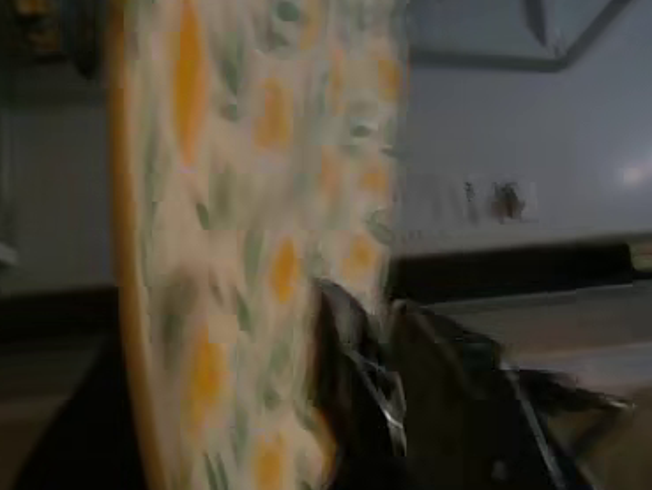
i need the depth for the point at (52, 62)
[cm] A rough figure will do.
50 centimetres
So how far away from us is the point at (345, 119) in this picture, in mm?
181 millimetres
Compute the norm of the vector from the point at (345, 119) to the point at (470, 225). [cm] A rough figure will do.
34 centimetres
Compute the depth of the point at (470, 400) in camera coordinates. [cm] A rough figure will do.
8 centimetres
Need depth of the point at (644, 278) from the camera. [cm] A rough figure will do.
51 centimetres
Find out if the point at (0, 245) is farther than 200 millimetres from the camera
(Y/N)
Y
